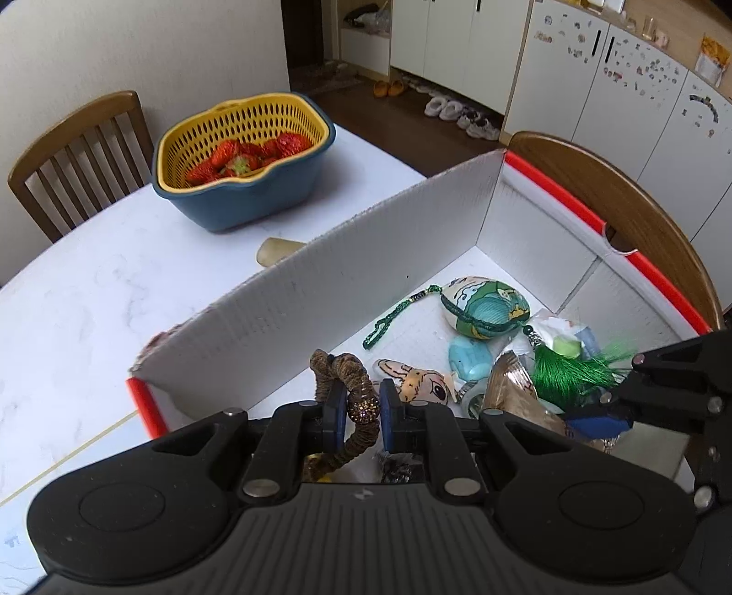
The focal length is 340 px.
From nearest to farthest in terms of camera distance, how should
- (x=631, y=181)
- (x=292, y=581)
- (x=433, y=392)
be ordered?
(x=292, y=581) < (x=433, y=392) < (x=631, y=181)

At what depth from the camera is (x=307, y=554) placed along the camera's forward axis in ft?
0.14

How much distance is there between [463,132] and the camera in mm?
1856

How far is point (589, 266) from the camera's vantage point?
0.21 meters

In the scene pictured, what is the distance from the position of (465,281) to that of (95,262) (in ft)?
1.29

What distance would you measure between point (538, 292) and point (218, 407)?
0.27 metres

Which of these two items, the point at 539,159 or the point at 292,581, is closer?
the point at 292,581

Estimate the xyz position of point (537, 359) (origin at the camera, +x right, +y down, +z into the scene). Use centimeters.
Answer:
(11.5, 3.7, 20.4)

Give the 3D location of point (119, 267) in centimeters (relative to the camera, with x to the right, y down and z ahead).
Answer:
(-26.7, -3.8, 30.0)

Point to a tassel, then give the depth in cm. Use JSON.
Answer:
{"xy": [566, 375], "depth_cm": 18.9}

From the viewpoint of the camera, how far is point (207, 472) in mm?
60

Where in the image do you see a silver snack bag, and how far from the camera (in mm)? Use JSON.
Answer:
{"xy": [512, 393], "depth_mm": 163}

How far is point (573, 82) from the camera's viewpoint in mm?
1187

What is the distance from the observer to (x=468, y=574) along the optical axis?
3.7 centimetres

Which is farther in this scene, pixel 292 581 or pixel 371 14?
pixel 371 14

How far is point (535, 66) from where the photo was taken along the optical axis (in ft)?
4.24

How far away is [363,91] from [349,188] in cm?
235.6

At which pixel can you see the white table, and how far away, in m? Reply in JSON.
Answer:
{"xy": [82, 292], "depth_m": 0.281}

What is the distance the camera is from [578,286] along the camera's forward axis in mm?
235

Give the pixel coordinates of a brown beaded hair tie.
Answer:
[355, 398]

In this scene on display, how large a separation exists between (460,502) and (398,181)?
0.36 meters
